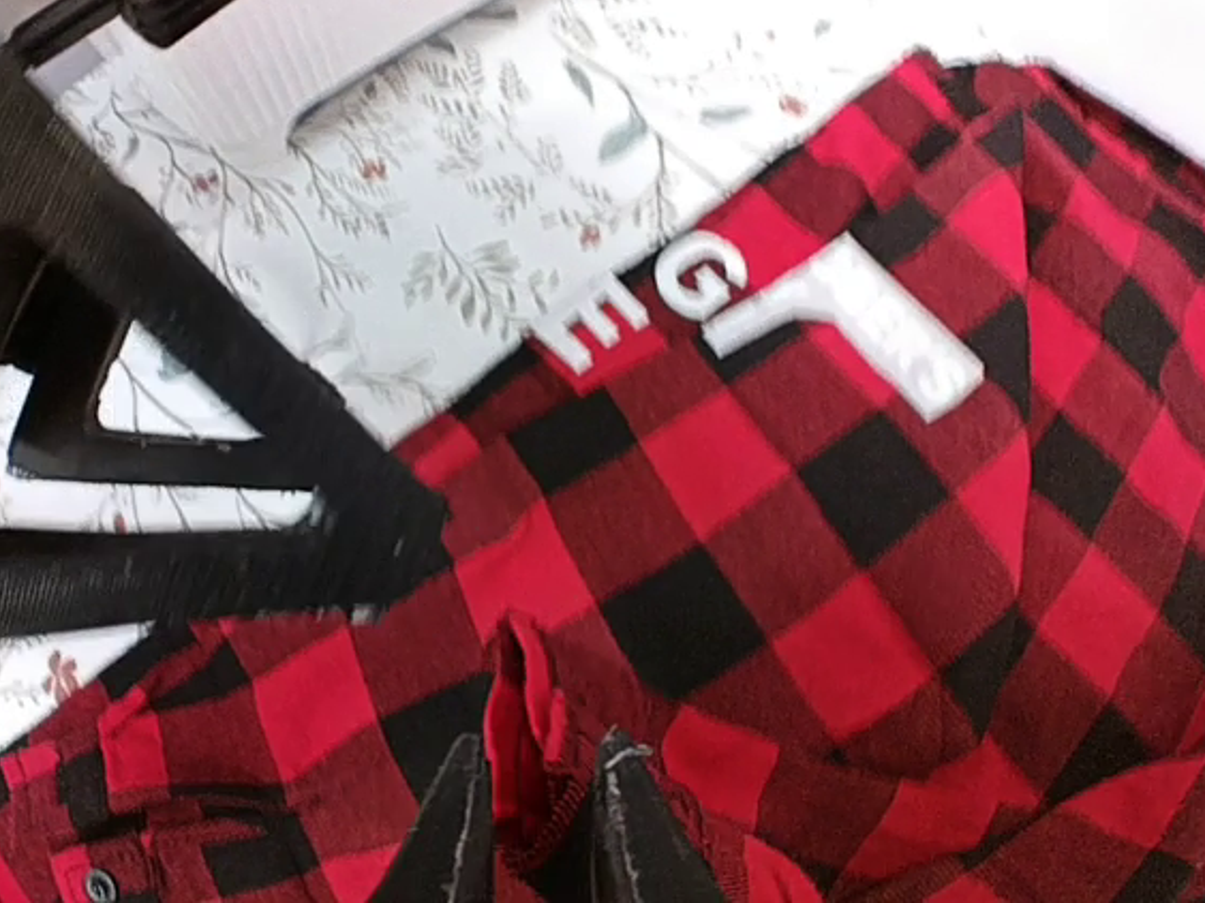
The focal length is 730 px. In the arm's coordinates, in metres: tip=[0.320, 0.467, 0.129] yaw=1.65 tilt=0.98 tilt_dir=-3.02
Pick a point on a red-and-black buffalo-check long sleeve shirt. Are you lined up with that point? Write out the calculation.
Red-and-black buffalo-check long sleeve shirt: pixel (900, 645)
Where the gripper would land if lowered vertically: (569, 767)
Error right in the image ≈ 0.097 m
Error up in the image ≈ 0.024 m
Image right, in the arm's axes = (cos(yaw), sin(yaw)) = (cos(1.65), sin(1.65)) = (-0.079, 0.997)
Image up, in the arm's axes = (-sin(yaw), cos(yaw)) = (-0.997, -0.079)
Move = error right · image right + error up · image up = 0.097 · (-0.079, 0.997) + 0.024 · (-0.997, -0.079) = (-0.032, 0.095) m
New position = tip + move = (0.320, 0.467) + (-0.032, 0.095) = (0.288, 0.562) m
Length of the move = √((-0.032)² + 0.095²) = 0.100 m
Lined up (within 0.02 m)? 0.100 ≥ 0.02, so no
